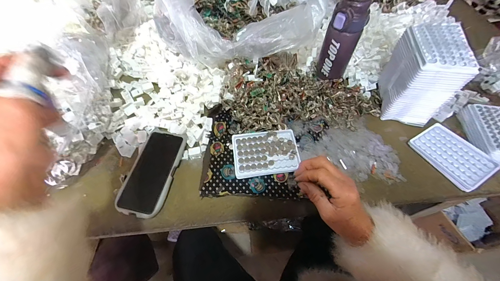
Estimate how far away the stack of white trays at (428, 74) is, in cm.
45.4
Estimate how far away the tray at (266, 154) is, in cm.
44.2
